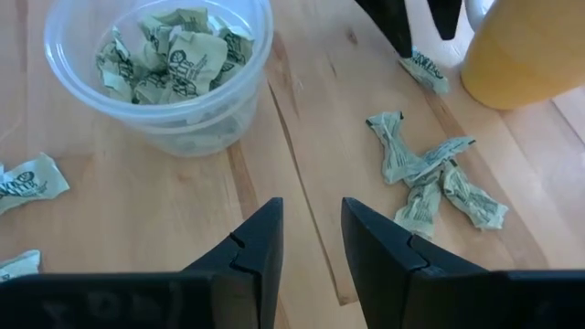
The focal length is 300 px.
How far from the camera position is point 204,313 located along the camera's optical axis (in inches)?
1.40

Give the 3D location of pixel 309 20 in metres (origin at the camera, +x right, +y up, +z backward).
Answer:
(0.017, 0.126, -0.263)

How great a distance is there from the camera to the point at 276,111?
0.746ft

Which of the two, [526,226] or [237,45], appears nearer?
[237,45]

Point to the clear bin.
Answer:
(160,68)

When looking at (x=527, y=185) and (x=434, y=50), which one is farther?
(x=434, y=50)

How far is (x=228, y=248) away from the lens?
0.223 ft

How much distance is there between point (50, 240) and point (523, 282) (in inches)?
9.11

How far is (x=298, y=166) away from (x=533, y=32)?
165mm

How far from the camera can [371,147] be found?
0.729 feet

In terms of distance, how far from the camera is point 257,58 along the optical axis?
140 millimetres

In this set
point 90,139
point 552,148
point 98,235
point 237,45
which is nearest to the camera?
point 237,45

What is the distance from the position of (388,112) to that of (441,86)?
2.28 inches

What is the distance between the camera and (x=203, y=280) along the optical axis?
35 mm

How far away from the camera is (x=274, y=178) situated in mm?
208

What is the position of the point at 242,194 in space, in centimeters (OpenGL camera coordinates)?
(-3.2, -2.1, -20.2)

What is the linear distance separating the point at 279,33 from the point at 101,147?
0.542ft

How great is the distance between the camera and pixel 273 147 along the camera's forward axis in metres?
0.216
